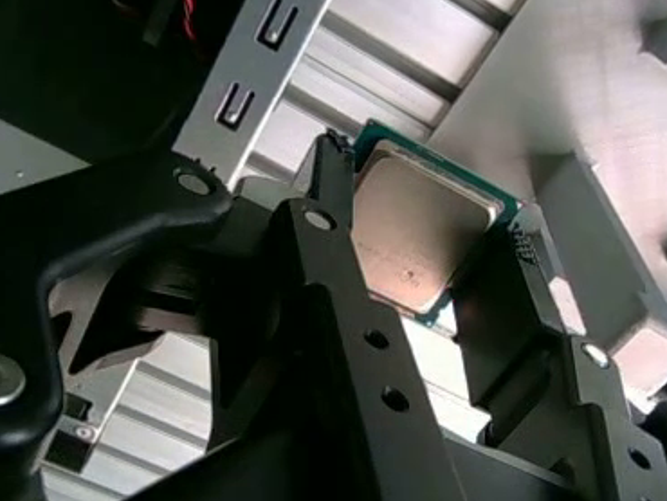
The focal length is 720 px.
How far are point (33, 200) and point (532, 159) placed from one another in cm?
29.3

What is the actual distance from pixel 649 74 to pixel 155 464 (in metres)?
0.383

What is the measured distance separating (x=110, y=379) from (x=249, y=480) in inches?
6.25

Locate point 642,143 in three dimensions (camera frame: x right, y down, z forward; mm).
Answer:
(150, -52, 340)

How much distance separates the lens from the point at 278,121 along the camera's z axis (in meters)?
0.353

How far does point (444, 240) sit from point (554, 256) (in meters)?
0.232

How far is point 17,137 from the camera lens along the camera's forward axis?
19.5cm

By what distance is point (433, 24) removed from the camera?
32.4 cm

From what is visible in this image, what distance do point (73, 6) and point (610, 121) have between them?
24.0 cm

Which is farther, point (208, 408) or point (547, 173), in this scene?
point (208, 408)

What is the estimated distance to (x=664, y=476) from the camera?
0.298ft

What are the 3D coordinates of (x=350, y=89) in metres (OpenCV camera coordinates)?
(0.008, -0.077, 0.343)

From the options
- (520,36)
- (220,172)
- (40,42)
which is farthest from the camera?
(520,36)

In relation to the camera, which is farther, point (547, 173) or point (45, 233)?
point (547, 173)

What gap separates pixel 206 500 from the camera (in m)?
0.066

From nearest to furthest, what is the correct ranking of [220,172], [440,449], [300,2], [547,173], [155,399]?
[440,449] → [300,2] → [220,172] → [547,173] → [155,399]

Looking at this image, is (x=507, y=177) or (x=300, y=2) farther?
(x=507, y=177)

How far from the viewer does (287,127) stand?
0.355 meters

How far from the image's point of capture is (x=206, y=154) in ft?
0.578

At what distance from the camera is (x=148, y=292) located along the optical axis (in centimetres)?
10.7

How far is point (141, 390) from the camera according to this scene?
0.449 meters

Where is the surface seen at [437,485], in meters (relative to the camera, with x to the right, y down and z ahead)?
(0.010, 0.024, 0.071)

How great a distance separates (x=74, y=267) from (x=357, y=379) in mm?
36
